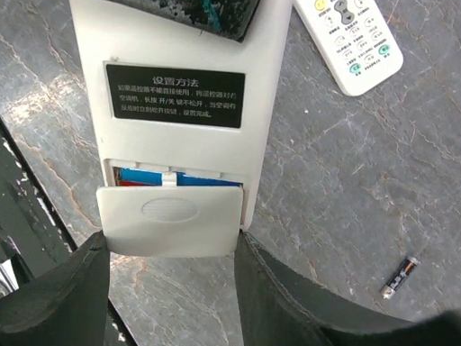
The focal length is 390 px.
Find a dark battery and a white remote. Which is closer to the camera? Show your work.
Dark battery: at (408, 265), depth ≈ 33.0 cm
White remote: at (337, 8), depth ≈ 28.1 cm
Depths: 28.1 < 33.0
Answer: white remote
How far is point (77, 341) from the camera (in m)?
0.09
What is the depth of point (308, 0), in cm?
28.1
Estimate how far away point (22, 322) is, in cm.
6.6
